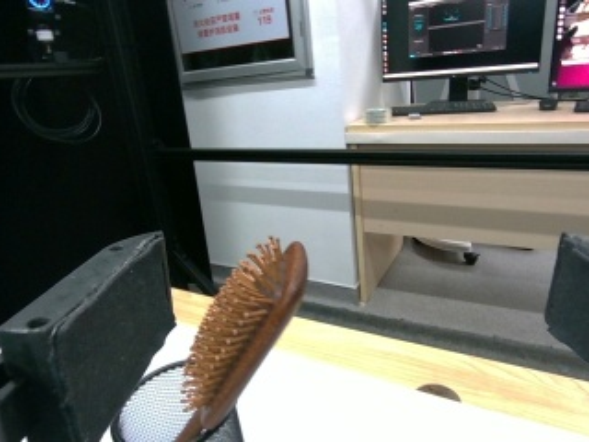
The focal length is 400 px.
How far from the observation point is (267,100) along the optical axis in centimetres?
153.0

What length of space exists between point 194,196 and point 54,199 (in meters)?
0.47

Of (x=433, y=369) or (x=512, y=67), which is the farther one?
(x=512, y=67)

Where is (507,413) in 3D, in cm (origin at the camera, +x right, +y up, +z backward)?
(21.1, -19.1, -38.0)

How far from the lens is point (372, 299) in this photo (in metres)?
1.70

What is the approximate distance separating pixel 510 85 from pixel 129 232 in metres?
1.81

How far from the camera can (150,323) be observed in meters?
0.09

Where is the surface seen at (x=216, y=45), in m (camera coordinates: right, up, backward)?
(-0.295, 0.672, -1.547)

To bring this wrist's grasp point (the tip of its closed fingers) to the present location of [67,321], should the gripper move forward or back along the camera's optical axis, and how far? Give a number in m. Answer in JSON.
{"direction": "back", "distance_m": 0.048}

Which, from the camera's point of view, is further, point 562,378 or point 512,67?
point 512,67

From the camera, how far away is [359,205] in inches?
60.35

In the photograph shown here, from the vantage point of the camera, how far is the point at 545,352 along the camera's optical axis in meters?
1.27

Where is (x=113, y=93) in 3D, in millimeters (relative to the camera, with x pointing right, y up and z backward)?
(-656, 466, -1497)

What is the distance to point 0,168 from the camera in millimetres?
1311

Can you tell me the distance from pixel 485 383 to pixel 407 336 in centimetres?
107.9

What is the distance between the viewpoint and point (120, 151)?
5.231 feet

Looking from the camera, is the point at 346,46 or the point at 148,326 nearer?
the point at 148,326

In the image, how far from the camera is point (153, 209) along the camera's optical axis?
1.59 metres

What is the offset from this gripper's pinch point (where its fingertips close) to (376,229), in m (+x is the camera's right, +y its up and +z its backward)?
(0.307, -0.026, -1.441)

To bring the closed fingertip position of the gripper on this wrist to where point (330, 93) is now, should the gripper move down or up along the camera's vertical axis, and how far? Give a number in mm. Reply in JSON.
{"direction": "up", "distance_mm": 454}

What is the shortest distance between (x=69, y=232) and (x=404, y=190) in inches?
48.53

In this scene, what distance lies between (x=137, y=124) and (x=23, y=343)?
1569mm

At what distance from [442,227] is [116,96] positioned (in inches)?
49.97

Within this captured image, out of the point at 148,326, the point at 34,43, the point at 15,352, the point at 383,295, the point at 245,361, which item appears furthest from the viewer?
the point at 383,295

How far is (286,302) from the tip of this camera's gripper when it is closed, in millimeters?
119

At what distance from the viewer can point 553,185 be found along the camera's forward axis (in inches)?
46.24

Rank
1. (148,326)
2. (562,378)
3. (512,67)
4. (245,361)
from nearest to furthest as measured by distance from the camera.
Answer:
(148,326), (245,361), (562,378), (512,67)
